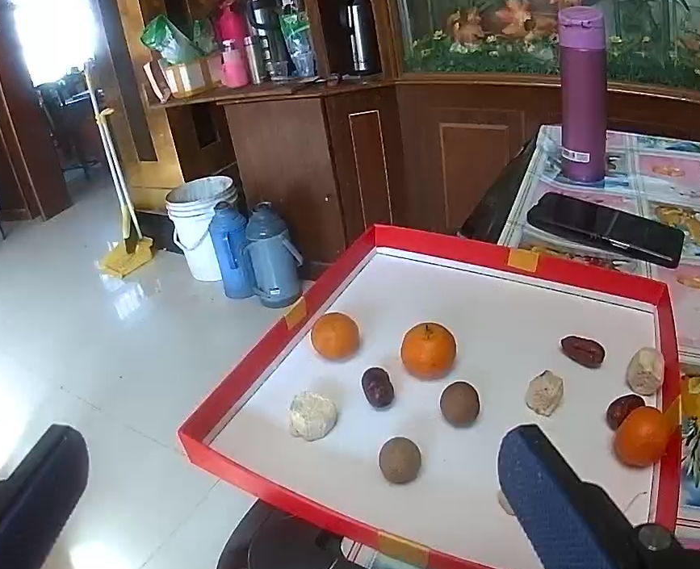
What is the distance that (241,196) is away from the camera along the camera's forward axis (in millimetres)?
1990

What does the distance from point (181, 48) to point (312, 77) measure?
570 millimetres

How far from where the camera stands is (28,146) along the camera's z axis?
292.7 cm

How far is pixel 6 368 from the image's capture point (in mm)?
1665

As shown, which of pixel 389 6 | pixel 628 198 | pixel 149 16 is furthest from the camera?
pixel 149 16

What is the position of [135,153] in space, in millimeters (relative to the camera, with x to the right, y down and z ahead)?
(-1004, -625, 2135)

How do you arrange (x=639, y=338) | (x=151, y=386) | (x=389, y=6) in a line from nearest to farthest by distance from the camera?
(x=639, y=338) → (x=389, y=6) → (x=151, y=386)

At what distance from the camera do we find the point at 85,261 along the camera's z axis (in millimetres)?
2409

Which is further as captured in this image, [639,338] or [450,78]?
[450,78]

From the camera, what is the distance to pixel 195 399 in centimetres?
144.7

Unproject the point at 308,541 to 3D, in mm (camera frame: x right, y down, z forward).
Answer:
(-18, 130, 228)

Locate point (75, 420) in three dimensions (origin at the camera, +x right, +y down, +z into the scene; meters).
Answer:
(-0.887, 0.453, 1.401)

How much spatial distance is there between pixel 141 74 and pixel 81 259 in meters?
1.144

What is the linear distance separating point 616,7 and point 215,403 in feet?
4.963

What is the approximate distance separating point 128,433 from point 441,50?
1.547 meters

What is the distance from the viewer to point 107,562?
38.10 inches

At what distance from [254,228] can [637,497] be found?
5.170ft

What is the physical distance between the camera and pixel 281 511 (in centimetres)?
24.6

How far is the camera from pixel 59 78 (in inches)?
132.24

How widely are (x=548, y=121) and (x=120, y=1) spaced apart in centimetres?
174.4

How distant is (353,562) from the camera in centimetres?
21.4

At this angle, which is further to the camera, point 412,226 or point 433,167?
point 412,226

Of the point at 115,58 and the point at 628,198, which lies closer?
the point at 628,198
